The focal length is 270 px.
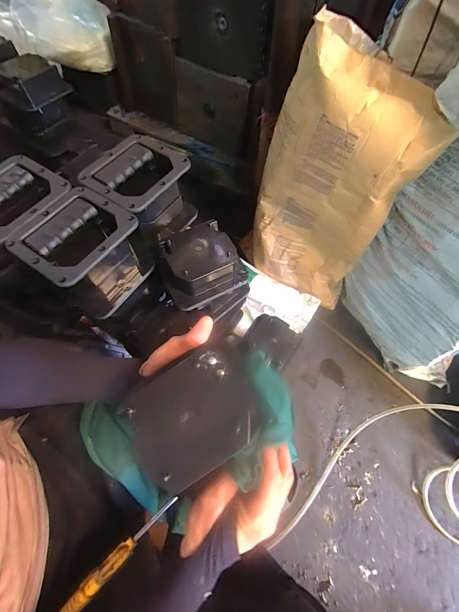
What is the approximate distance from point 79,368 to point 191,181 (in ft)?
3.481

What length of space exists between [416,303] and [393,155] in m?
0.366

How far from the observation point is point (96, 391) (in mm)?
380

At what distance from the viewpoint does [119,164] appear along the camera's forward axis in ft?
1.611

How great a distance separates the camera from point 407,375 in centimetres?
86.1

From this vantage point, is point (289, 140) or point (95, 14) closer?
point (289, 140)

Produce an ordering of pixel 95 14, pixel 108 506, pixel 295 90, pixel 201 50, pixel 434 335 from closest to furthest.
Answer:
pixel 108 506
pixel 295 90
pixel 434 335
pixel 201 50
pixel 95 14

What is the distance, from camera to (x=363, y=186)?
0.579 meters

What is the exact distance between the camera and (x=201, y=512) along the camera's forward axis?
0.843 ft

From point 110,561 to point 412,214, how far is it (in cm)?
81.1

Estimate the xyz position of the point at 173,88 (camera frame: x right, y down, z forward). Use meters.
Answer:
(-0.226, -0.876, 1.130)

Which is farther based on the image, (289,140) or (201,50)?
(201,50)

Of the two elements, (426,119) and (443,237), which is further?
(443,237)

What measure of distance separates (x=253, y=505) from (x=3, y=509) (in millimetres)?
302

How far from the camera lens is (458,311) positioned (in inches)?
23.92

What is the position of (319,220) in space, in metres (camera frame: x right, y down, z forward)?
(0.238, -0.224, 0.726)

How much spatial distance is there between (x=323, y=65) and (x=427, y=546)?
110.8cm

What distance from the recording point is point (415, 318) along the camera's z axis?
0.713 metres

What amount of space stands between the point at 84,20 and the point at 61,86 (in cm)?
75.7

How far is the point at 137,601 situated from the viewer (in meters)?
0.313

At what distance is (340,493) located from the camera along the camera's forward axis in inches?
28.17

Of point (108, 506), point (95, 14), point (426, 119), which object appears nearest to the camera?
point (108, 506)

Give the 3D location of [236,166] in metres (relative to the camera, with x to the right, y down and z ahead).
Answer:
(0.032, -0.582, 1.157)
